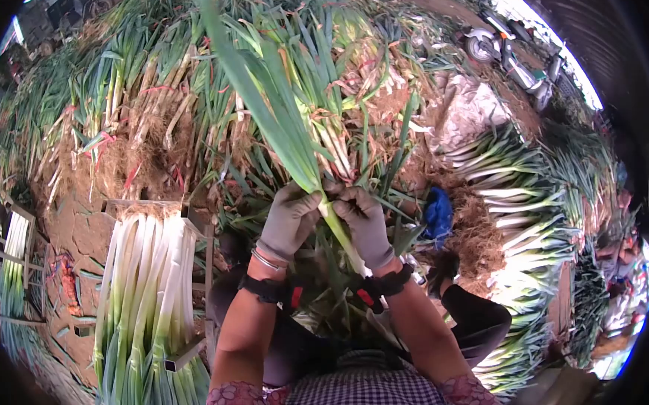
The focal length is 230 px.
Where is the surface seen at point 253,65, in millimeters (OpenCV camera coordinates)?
(-108, -209, 292)

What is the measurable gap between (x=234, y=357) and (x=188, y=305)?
0.340 meters

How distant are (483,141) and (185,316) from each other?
160.8cm

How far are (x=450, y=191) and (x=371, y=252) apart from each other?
2.622 ft

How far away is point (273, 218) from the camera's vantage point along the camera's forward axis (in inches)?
12.73

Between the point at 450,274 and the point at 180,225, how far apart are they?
926 mm

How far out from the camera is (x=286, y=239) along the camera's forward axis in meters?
0.324

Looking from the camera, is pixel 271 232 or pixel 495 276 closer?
pixel 271 232

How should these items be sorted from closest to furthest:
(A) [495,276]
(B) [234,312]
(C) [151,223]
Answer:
(B) [234,312] → (C) [151,223] → (A) [495,276]

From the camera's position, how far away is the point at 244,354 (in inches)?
9.95

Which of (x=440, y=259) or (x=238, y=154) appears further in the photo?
(x=440, y=259)

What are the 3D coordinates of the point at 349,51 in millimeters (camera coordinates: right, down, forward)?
(97, -565, 717)

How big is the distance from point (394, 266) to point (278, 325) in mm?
260

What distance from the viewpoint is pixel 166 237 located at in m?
0.462

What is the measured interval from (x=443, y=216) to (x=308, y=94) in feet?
2.285

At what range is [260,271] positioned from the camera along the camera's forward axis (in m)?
0.319

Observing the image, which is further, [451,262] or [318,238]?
[451,262]

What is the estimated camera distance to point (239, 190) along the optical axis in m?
0.748

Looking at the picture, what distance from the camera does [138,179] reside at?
626 millimetres

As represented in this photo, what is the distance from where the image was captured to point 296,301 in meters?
0.349

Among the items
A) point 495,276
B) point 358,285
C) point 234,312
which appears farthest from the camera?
point 495,276

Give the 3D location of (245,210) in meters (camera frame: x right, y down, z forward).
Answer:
(-0.273, 0.030, 0.761)

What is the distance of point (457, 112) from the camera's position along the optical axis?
3.813ft
